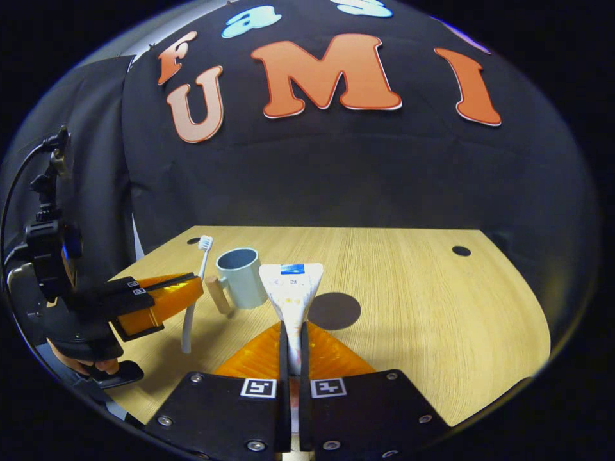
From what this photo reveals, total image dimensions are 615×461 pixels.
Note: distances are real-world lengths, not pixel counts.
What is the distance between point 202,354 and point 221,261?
0.186 meters

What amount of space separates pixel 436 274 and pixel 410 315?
0.455 ft

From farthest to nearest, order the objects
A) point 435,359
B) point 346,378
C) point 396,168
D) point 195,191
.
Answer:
point 195,191 → point 396,168 → point 435,359 → point 346,378

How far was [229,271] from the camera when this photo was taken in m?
0.295

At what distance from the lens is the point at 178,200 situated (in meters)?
0.724

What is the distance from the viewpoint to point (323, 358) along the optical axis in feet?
0.294

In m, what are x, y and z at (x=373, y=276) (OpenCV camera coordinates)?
(0.131, 0.103, 0.383)

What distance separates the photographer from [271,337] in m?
0.113

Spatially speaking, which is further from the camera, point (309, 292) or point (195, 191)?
point (195, 191)

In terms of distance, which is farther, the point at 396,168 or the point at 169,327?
the point at 396,168

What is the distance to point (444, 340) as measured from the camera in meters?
0.207

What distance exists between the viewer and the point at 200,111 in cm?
49.2

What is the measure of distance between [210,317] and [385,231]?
499 mm

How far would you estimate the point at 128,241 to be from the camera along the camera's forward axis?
2.161ft

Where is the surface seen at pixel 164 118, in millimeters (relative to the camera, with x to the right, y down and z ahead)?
(-535, -503, 526)

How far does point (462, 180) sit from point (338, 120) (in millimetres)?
363

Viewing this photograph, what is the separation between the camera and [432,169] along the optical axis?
0.429 metres
